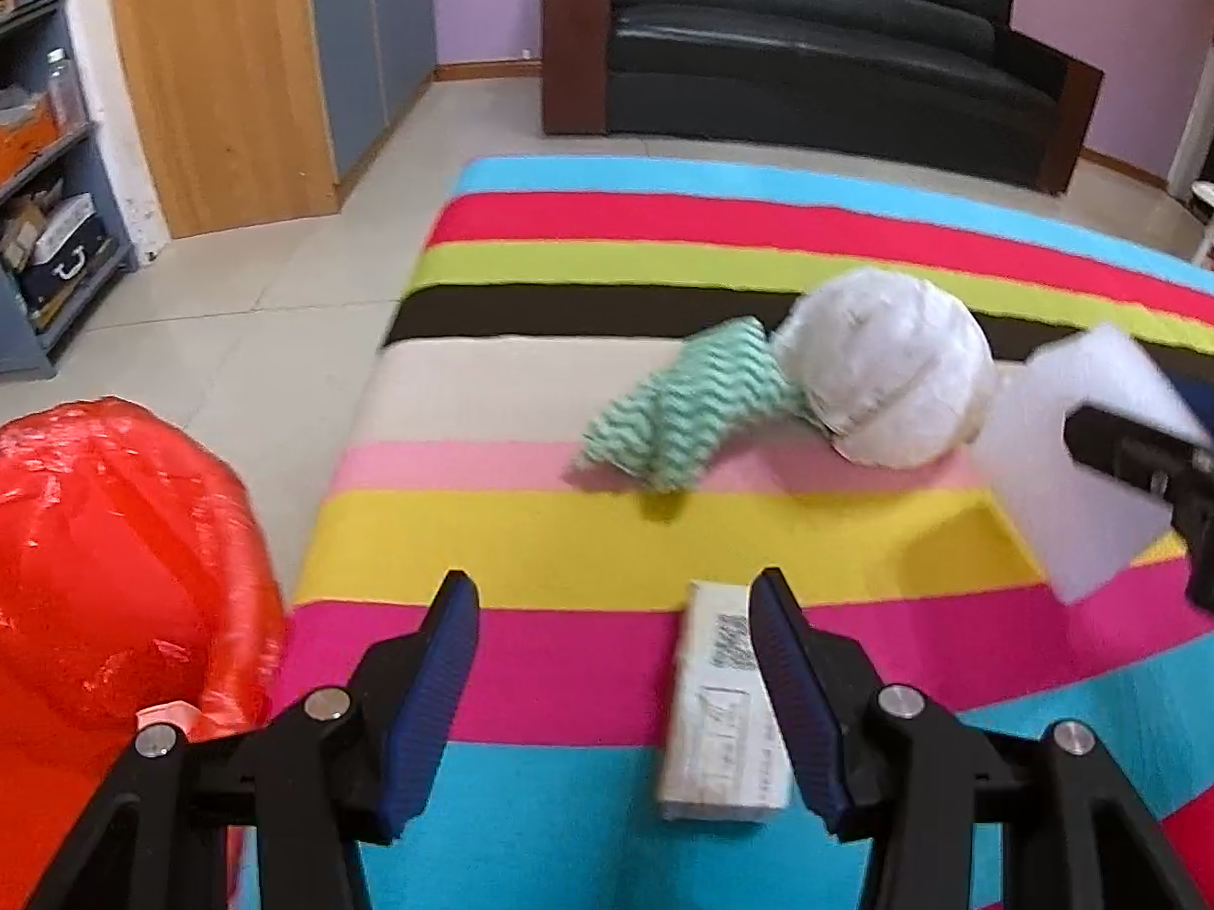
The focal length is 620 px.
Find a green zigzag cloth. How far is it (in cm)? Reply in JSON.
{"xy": [682, 410], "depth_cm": 20.0}
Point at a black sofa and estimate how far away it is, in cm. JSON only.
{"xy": [818, 25], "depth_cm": 150.8}
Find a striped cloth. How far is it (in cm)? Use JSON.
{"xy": [618, 854], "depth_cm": 13.1}
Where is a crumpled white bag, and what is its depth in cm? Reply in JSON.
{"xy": [888, 380], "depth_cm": 18.3}
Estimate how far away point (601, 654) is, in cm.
17.1
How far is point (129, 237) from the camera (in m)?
1.071
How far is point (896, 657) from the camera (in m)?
0.170
